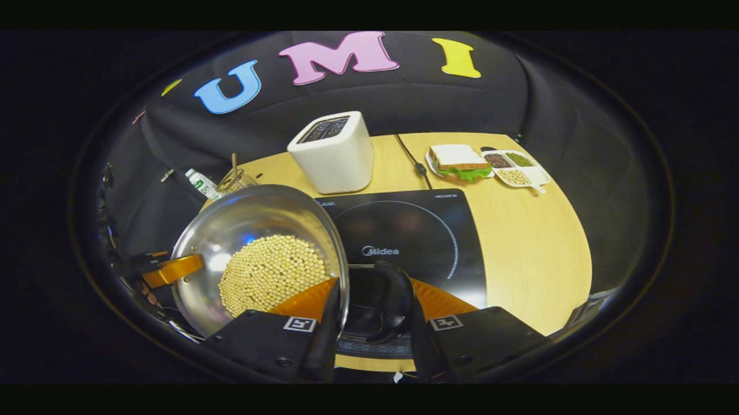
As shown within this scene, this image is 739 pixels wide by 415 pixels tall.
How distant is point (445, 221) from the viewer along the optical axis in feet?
0.78

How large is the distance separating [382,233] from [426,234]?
61mm

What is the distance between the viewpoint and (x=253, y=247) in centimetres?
20.5

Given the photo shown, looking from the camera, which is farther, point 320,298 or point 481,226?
point 481,226

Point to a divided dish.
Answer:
[513, 166]

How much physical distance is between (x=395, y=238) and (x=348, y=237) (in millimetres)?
66

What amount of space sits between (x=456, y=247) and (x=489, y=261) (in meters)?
0.07

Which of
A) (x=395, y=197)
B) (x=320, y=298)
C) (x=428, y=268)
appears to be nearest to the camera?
(x=320, y=298)

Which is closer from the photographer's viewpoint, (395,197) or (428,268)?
(428,268)

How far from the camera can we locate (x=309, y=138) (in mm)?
269

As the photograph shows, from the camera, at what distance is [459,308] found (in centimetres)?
7.9

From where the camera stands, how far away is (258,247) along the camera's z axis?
0.670ft

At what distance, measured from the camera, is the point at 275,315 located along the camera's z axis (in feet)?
0.22

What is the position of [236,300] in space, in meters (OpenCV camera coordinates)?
(-0.179, 0.121, 0.151)

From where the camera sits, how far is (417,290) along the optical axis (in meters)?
0.11

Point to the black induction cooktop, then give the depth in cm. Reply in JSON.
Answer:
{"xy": [415, 230], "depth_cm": 23.7}

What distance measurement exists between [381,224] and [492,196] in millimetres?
233

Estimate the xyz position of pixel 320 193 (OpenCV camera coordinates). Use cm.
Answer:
(-10.8, -6.9, 36.4)

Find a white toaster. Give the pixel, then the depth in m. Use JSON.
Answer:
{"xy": [334, 153], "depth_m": 0.261}

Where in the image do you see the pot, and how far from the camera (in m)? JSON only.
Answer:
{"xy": [254, 225], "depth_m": 0.207}

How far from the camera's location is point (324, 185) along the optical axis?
336mm

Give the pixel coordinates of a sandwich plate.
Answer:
(459, 162)
